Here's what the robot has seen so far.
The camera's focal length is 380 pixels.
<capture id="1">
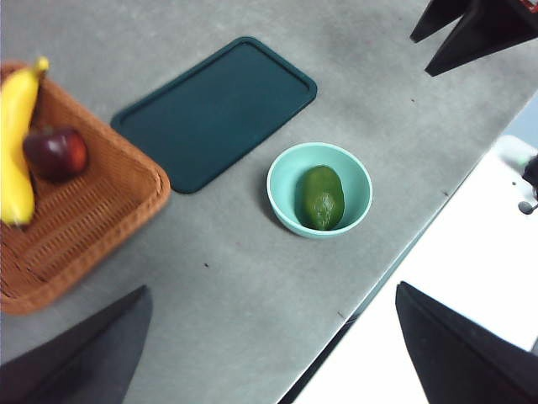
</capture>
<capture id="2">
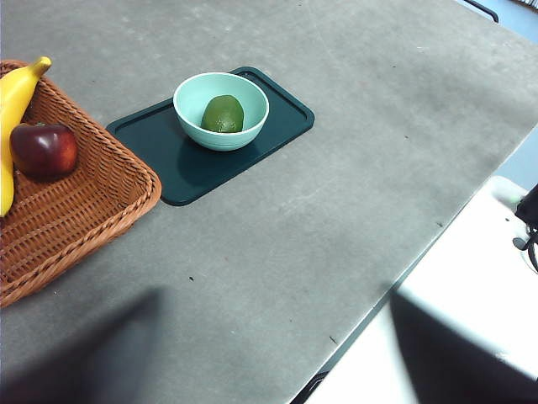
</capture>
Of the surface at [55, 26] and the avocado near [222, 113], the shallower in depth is the avocado near [222, 113].
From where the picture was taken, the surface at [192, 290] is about 39.8 centimetres away.
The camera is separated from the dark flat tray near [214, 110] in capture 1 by 54.2 centimetres.
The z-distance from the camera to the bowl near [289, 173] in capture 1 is 47.0 centimetres.
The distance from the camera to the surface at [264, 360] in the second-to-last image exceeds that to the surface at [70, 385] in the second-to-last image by 31.1 centimetres.
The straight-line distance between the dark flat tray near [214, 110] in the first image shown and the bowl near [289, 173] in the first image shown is 15.7 centimetres.
